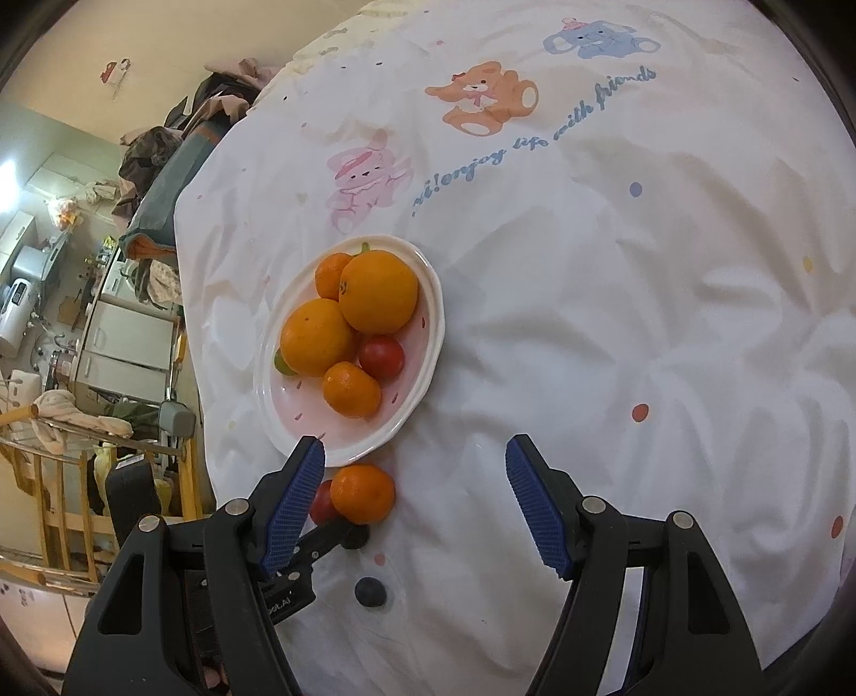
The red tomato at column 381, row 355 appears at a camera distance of 23.0 centimeters.
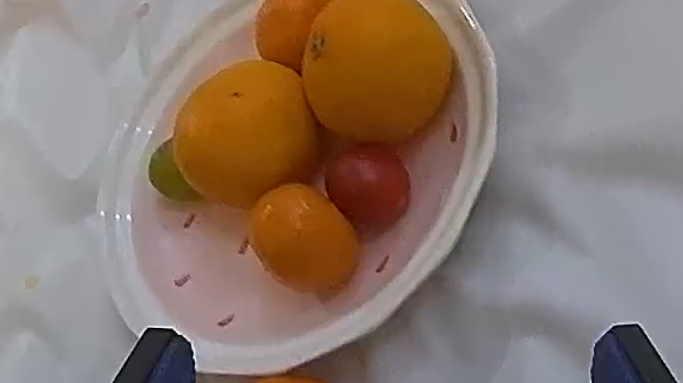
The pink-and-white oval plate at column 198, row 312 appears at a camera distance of 29.7 centimeters.
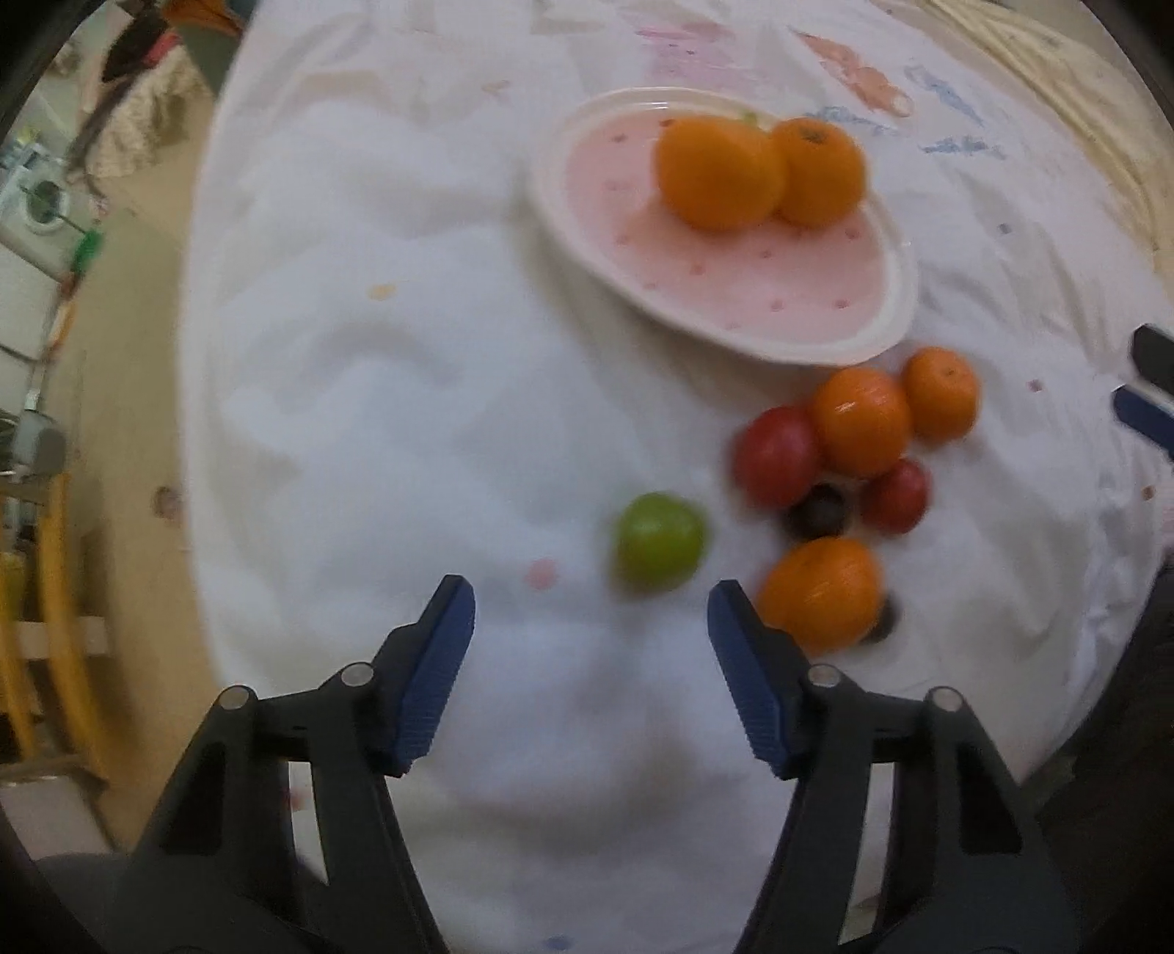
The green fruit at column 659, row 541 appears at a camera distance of 13.5 centimeters.
